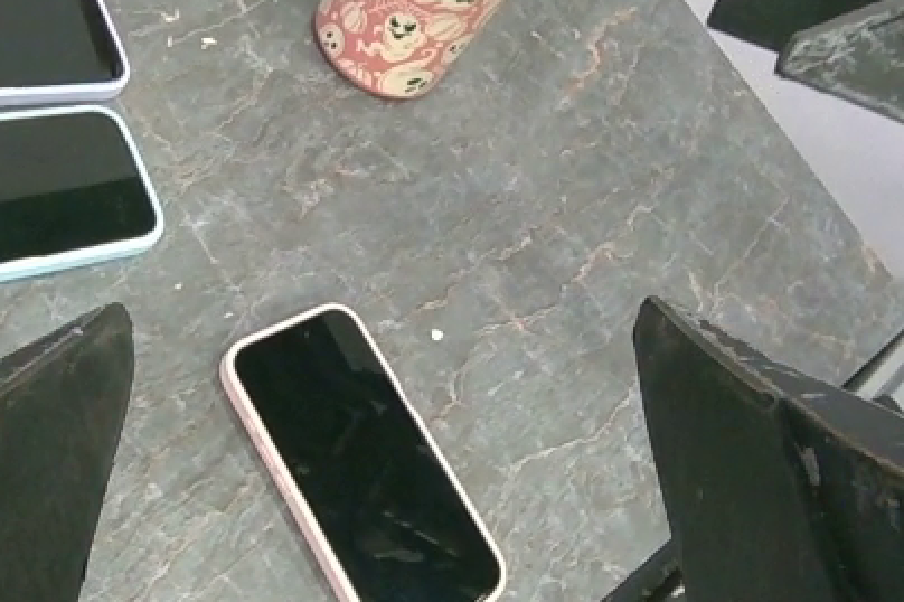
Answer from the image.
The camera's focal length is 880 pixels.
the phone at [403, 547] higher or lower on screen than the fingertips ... lower
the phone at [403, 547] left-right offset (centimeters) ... right 0.6
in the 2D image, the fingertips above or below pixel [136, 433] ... above
